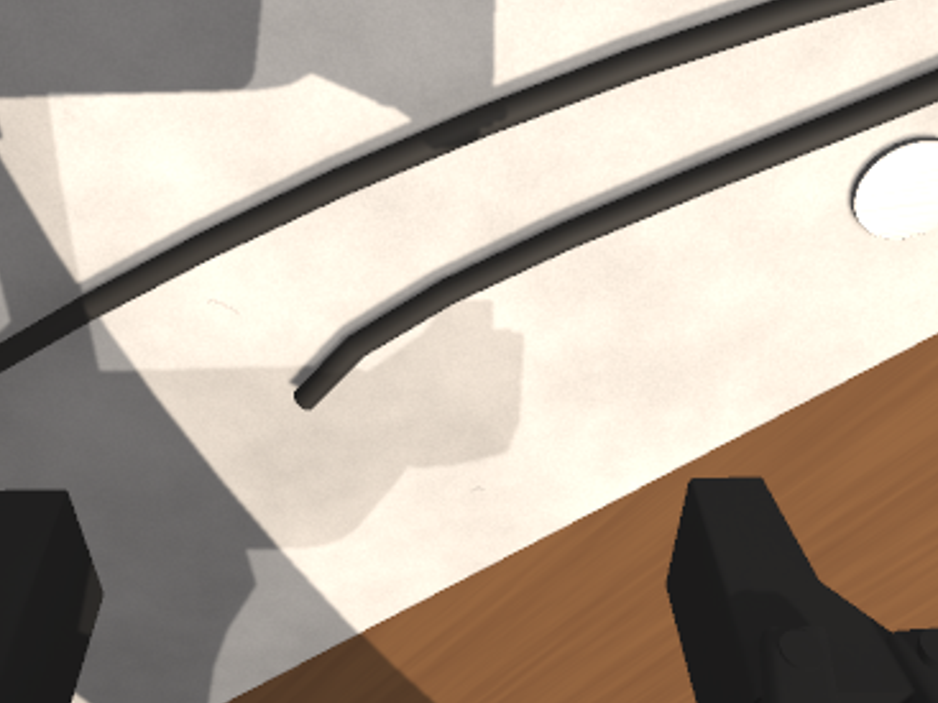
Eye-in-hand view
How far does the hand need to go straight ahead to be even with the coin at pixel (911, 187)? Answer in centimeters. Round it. 9
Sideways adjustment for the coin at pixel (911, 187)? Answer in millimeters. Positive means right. 113
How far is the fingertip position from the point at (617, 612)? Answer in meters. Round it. 0.19
